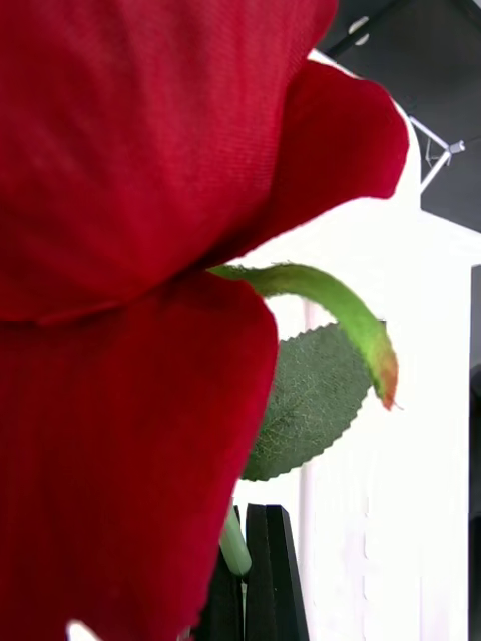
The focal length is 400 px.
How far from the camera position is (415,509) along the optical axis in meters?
0.215

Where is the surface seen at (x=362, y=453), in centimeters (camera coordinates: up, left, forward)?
(-8.1, -7.9, 24.3)

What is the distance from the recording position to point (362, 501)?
0.800ft

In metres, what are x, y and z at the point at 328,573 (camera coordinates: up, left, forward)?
(-0.168, -0.062, 0.261)

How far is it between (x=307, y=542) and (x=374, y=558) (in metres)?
0.053

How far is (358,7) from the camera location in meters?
1.477

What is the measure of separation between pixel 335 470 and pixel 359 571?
2.40 inches

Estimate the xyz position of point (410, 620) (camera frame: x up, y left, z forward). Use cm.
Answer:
(-16.7, -9.8, 21.7)

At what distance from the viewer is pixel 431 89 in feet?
5.704

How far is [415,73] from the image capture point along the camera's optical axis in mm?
1669

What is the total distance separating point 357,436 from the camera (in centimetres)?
24.7

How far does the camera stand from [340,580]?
0.253 m

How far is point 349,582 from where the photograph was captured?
0.248 m

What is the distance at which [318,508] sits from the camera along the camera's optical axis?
270 mm

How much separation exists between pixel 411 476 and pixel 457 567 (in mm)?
48

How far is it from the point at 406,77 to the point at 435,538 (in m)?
1.924
